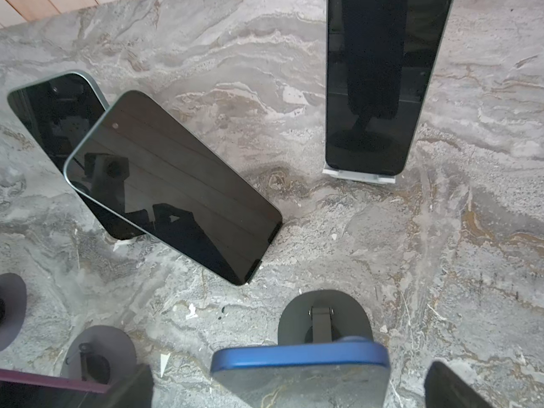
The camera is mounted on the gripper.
How far should I advance the hand so its fingertips are level with the blue-edged phone located at <299, 385>? Use a full sentence. -> The gripper's remaining advance to be level with the blue-edged phone located at <299, 385> is 19 millimetres.
In the approach direction, what's the distance between the fingertips and the dark round stand located at <323, 315>? Use a full sentence. -> The axial distance from the jaws to the dark round stand located at <323, 315> is 115 millimetres.
Please estimate how far the white stand located at <362, 176> lies ahead of the gripper tips along its pointing axis. Use a full sentence. -> Measured along the approach axis, the fingertips are short of the white stand located at <362, 176> by 194 millimetres.
would 70 millimetres of forward travel leave the gripper short of the teal-edged phone located at <170, 184> -> yes
